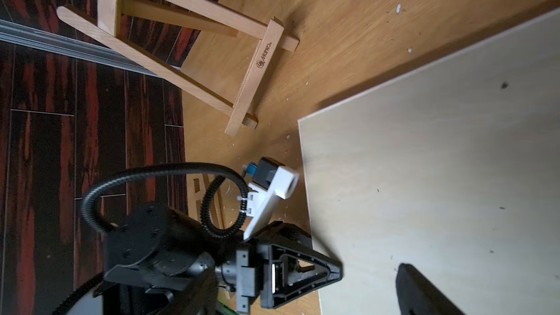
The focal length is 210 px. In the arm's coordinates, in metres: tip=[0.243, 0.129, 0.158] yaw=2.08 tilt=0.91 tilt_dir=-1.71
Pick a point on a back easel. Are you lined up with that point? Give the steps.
Back easel: at (215, 18)
Where the gripper would land if lowered vertically: (409, 223)
Offset right in the picture ≈ -0.216 m
Offset up in the picture ≈ 0.235 m
Picture right, in the arm's axes = (cos(yaw), sin(yaw)) = (cos(2.08), sin(2.08)) = (-0.487, 0.873)
Picture up, in the arm's axes = (-sin(yaw), cos(yaw)) = (-0.873, -0.487)
Move = offset right · picture right + offset up · picture up = -0.216 · (-0.487, 0.873) + 0.235 · (-0.873, -0.487) = (-0.100, -0.303) m
Target = tip + move = (0.243, 0.129) + (-0.100, -0.303) = (0.143, -0.174) m
Distance to move = √((-0.100)² + (-0.303)²) = 0.319 m
Lined up (within 0.02 m)? 0.319 ≥ 0.02, so no
